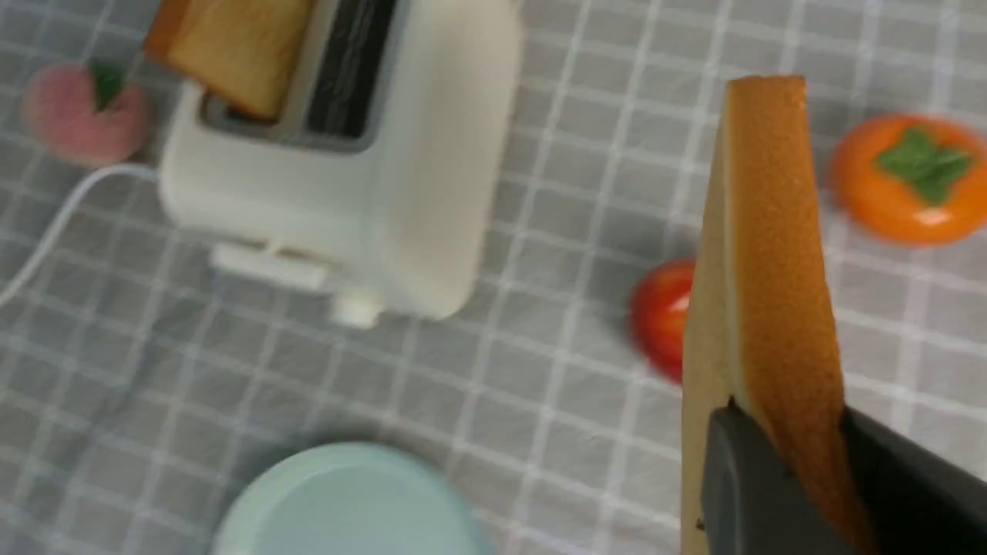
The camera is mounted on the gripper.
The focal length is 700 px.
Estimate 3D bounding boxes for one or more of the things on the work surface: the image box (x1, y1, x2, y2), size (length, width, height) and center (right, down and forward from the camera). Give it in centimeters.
- pink fruit: [23, 62, 150, 166], [7.0, 6.0, 8.2], [-28.2, -10.9, 52.3] cm

